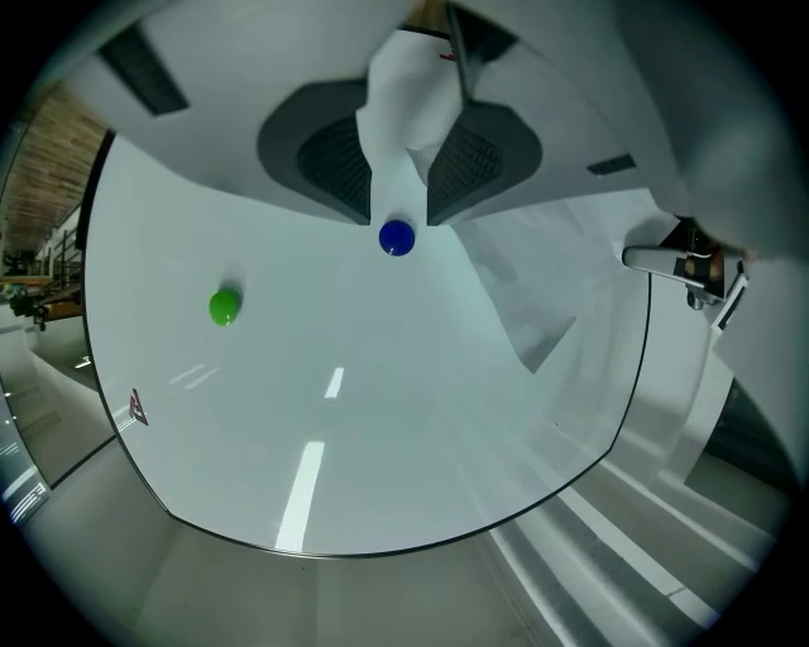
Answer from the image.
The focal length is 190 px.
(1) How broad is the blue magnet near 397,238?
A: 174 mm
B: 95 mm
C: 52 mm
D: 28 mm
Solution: D
